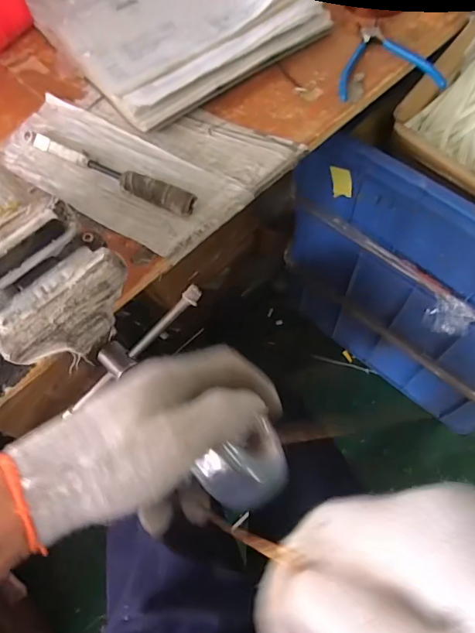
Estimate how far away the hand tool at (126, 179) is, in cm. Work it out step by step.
Edge pixels: (24, 133), (194, 208)
Physical span across the line of sight ≈ 21.0 cm
Apparent span = √((194 − 24)² + (208 − 133)²) = 186 px
Focal length ≈ 460 px
Depth = focal length × physical span ÷ apparent span = 460 × 21.0 ÷ 186 = 51.9 cm
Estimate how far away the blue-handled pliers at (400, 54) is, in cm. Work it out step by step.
Edge pixels: (338, 92), (446, 79)
Physical span across the line of sight ≈ 13.8 cm
Apparent span = √((446 − 338)² + (92 − 79)²) = 109 px
Depth = focal length × physical span ÷ apparent span = 460 × 13.8 ÷ 109 = 58.2 cm
